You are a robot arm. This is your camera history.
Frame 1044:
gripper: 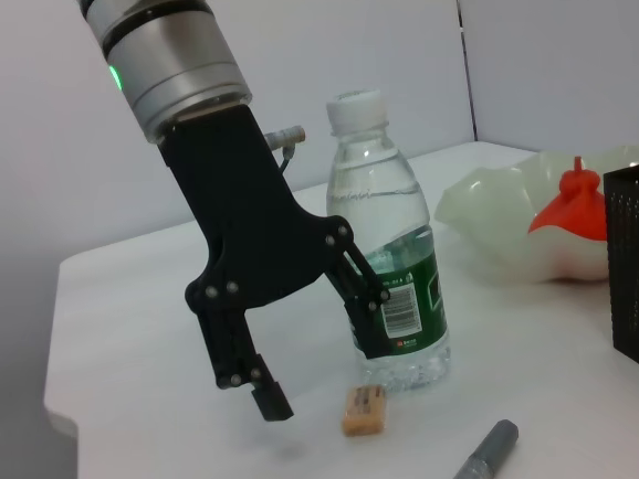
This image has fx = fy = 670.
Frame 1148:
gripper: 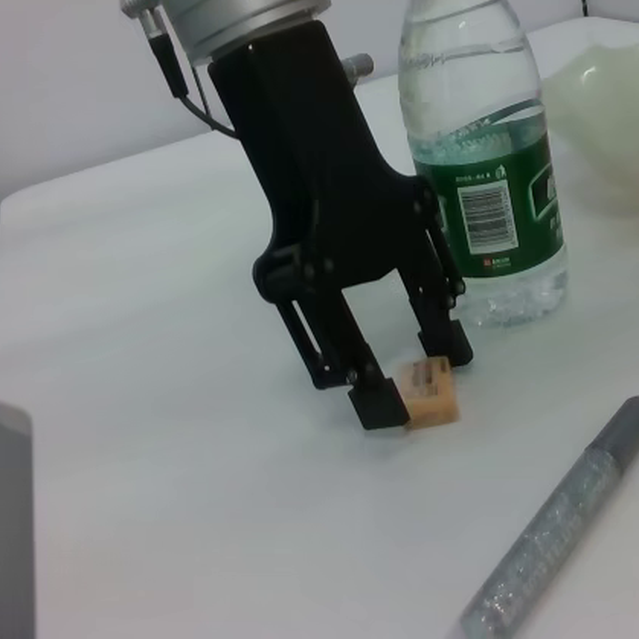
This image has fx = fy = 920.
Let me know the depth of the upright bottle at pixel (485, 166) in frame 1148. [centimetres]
37.7 centimetres
